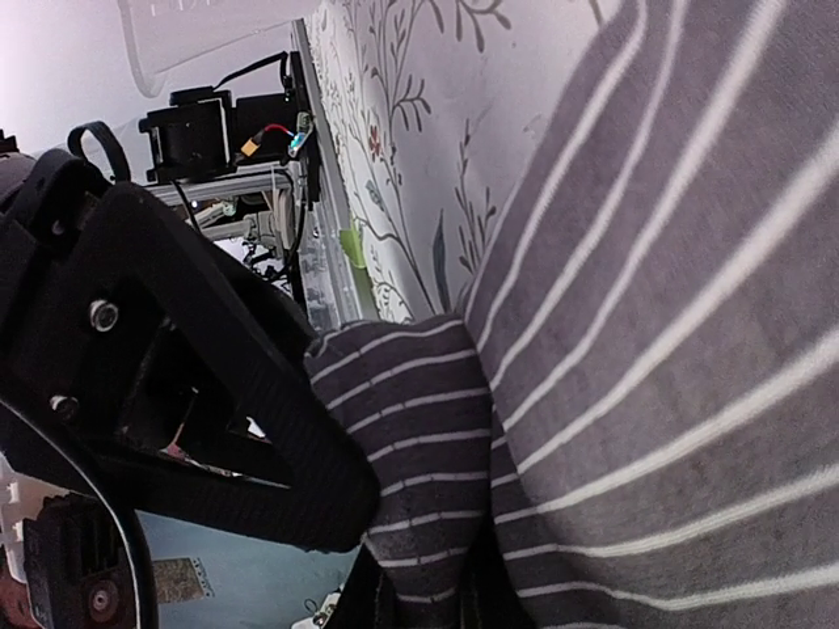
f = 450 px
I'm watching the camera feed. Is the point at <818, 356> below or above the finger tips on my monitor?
above

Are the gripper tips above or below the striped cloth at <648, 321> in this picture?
below

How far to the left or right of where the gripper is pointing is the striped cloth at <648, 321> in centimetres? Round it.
right by 2

